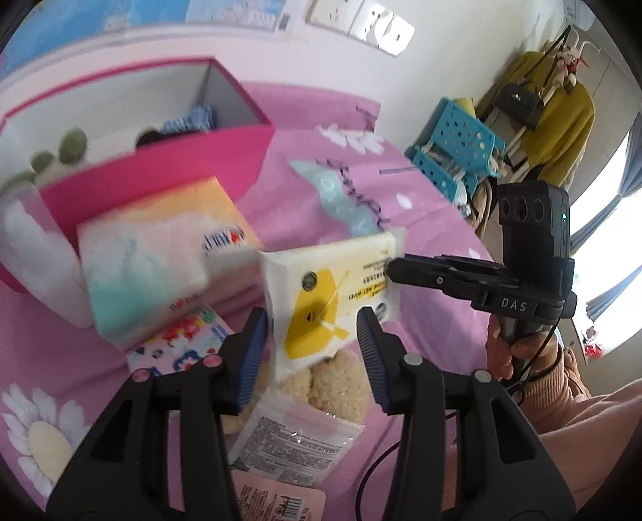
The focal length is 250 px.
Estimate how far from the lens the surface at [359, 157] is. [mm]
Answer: 385
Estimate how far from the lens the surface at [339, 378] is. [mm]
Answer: 145
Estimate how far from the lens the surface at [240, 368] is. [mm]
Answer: 75
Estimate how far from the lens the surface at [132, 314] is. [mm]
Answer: 109
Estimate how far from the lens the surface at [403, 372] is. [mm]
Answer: 73
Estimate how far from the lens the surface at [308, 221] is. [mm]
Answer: 263
